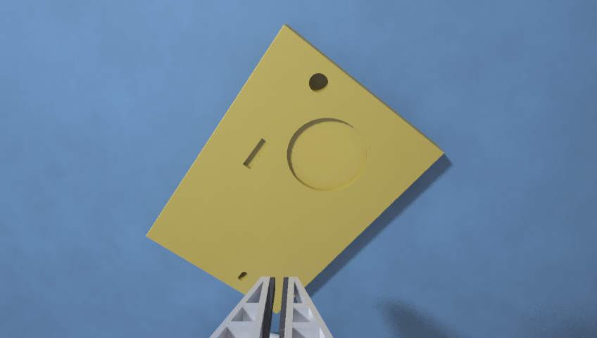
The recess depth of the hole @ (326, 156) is 4 millimetres.
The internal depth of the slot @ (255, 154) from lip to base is 3 millimetres.
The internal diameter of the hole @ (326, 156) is 54 millimetres.
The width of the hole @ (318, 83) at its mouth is 12 millimetres.
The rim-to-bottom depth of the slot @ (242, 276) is 7 millimetres.
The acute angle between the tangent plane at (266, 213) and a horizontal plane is 0°.
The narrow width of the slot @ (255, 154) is 6 millimetres.
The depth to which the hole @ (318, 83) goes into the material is 14 millimetres.
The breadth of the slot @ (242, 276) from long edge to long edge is 5 millimetres.
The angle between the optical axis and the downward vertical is 25°.
